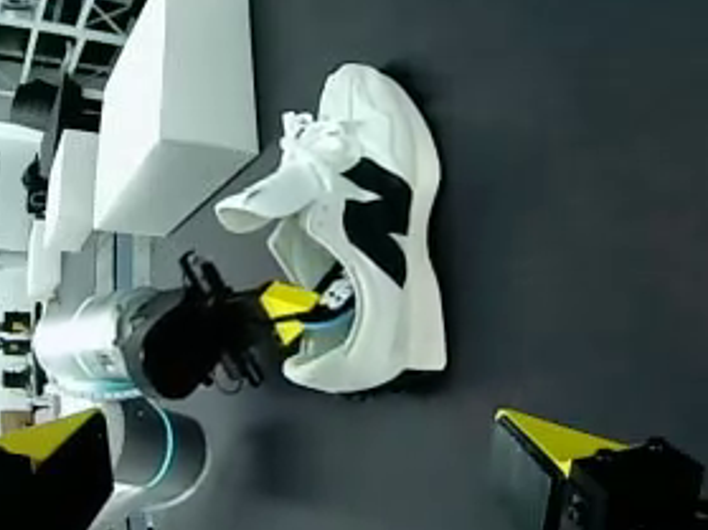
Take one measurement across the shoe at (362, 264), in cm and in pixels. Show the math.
Actual size: about 23.4 cm
Opposite edges: (297, 114), (408, 368)
Apparent size = sqrt((408 - 297)^2 + (368 - 114)^2) = 277 px
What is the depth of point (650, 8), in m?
0.272
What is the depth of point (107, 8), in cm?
409.8
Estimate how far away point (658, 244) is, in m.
0.267
